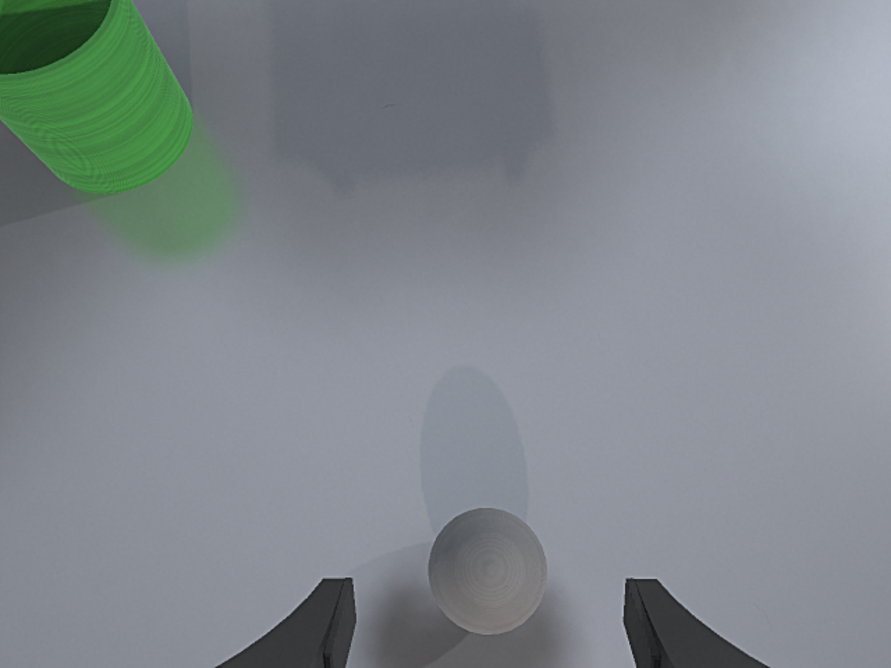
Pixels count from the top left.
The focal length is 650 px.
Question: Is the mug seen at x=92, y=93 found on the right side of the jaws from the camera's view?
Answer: No.

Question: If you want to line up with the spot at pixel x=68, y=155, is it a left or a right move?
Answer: left

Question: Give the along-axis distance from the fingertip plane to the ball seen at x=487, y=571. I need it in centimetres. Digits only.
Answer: 4.9

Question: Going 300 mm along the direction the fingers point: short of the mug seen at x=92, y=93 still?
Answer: No.

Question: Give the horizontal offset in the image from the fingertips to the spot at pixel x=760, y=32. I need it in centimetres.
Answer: 14.7 to the right

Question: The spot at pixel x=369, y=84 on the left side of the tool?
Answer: Yes.

